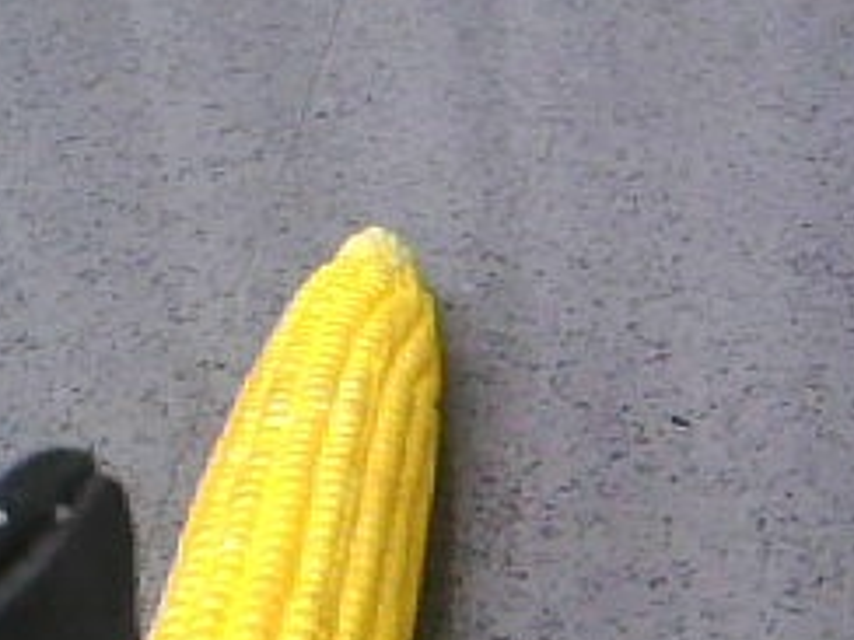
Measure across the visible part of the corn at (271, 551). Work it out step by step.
Physical span ≈ 5.1 cm
Opposite edges: (183, 534), (426, 583)
Apparent span = sqrt((426 - 183)^2 + (583 - 534)^2) = 248 px
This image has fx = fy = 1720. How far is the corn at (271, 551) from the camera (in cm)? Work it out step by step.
Depth = focal length * physical span / apparent span = 1720 * 5.1 / 248 = 35.4 cm
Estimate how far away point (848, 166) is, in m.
0.525
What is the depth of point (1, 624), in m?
0.094
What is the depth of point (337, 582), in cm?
33.4
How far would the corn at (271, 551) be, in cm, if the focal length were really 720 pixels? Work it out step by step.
Depth = focal length * physical span / apparent span = 720 * 5.1 / 248 = 14.8 cm
